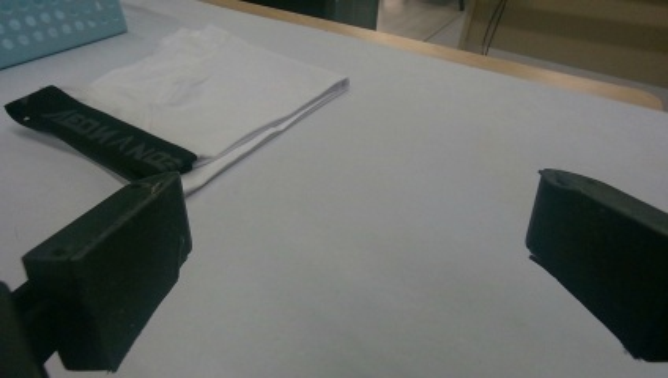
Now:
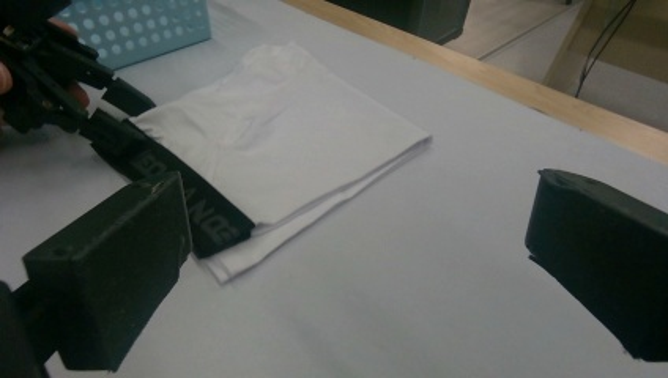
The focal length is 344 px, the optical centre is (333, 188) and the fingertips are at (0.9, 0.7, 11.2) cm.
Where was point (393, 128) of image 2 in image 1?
[313, 76]
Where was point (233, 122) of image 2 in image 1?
[162, 86]
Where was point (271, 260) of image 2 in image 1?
[214, 183]
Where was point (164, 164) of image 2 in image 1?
[96, 120]
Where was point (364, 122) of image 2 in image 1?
[287, 75]
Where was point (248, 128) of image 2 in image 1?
[177, 90]
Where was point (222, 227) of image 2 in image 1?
[165, 159]
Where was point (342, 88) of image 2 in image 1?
[264, 54]
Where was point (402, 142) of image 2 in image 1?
[322, 85]
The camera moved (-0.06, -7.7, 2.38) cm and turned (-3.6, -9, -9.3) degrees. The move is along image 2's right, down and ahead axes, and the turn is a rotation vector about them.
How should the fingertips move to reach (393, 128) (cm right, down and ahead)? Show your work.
Same point in image 1: (313, 76)
Lens distortion: small
Corrected for the turn = (313, 76) rotated by (3.6, 9, 9.3) degrees = (388, 53)
Parallax in y = 53 - 128 = -75 px
Pixels from centre = 53 - 188 = -135 px
Depth = (focal length * move down - pixels from centre * move ahead) / parallax = (344 * (-7.7) - (-135) * 2.38) / (-75) = (-2648.8 - (-321.3)) / (-75) = -2327.5 / (-75) = 31.0 cm
Right of the camera = (x - centre x) * depth / focal length = (393 - 333) * 31.0 / 344 = 5.4 cm
Down from the camera = (y - centre y) * depth / focal length = (128 - 188) * 31.0 / 344 = -5.4 cm
Offset = (right, down, depth) - fingertips = (5.4, -5.4, 31.0) - (0.9, 0.7, 11.2) = (4.5, -6.1, 19.8) cm
Between the fingers? no
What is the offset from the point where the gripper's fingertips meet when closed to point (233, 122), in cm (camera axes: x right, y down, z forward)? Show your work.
Same point in image 1: (162, 86)
Lens distortion: small
Corrected for the turn = (162, 86) rotated by (3.6, 9, 9.3) degrees = (241, 48)
Parallax in y = 48 - 122 = -74 px
Pixels from centre = 48 - 188 = -140 px
Depth = (focal length * move down - pixels from centre * move ahead) / parallax = (344 * (-7.7) - (-140) * 2.38) / (-74) = (-2648.8 - (-333.2)) / (-74) = -2315.6 / (-74) = 31.3 cm
Right of the camera = (x - centre x) * depth / focal length = (233 - 333) * 31.3 / 344 = -9.1 cm
Down from the camera = (y - centre y) * depth / focal length = (122 - 188) * 31.3 / 344 = -6.0 cm
Offset = (right, down, depth) - fingertips = (-9.1, -6.0, 31.3) - (0.9, 0.7, 11.2) = (-10.0, -6.7, 20.1) cm
Between the fingers? no
